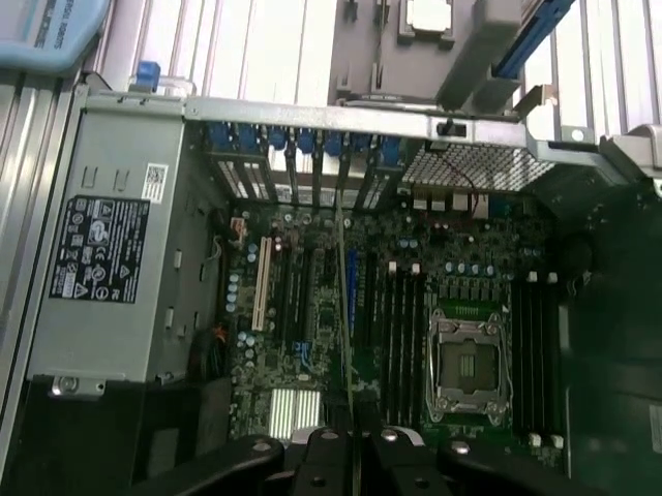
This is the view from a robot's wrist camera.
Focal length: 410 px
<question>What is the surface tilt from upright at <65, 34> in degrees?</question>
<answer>Around 87 degrees</answer>
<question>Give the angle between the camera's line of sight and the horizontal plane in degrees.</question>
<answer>Around 75 degrees</answer>
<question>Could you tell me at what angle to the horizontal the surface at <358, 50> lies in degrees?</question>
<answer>Around 2 degrees</answer>
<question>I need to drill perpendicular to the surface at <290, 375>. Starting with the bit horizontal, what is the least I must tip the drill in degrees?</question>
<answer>Around 87 degrees</answer>
